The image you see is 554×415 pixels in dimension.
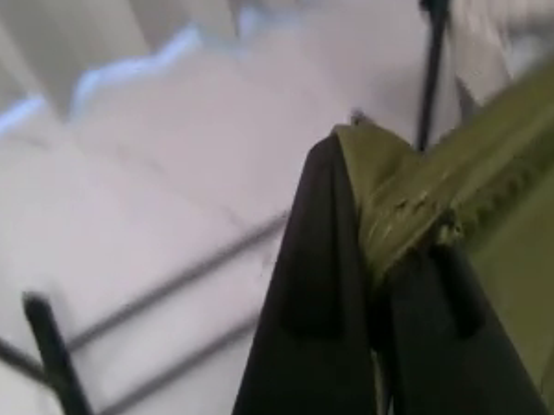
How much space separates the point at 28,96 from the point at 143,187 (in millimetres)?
368

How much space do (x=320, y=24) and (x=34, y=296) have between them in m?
0.878

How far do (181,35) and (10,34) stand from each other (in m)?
0.398

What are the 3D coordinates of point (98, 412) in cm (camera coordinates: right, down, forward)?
(-28.8, 33.4, 100.7)

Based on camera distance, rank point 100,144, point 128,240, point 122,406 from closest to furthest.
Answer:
1. point 122,406
2. point 128,240
3. point 100,144

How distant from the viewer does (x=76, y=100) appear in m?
1.361

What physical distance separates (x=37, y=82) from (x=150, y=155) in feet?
0.923

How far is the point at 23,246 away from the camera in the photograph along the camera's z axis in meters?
1.192

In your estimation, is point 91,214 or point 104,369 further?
point 91,214

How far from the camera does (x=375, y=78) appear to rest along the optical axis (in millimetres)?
1318

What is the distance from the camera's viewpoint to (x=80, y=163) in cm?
128.3

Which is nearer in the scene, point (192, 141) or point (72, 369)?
point (72, 369)

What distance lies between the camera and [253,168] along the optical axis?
1228 mm

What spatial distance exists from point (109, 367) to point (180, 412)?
0.491ft

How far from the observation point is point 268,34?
1431 millimetres

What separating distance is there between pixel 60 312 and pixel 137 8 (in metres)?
0.658

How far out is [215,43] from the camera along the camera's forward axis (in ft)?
4.685

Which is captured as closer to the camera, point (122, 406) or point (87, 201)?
point (122, 406)

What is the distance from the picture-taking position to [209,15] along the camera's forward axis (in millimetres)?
1366

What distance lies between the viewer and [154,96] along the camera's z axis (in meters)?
1.363

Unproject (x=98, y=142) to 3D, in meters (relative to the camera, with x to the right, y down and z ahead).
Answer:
(-0.384, -0.142, 1.308)

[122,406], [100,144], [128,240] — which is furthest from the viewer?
[100,144]

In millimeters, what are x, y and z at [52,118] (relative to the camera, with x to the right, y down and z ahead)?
(-503, -201, 1355)
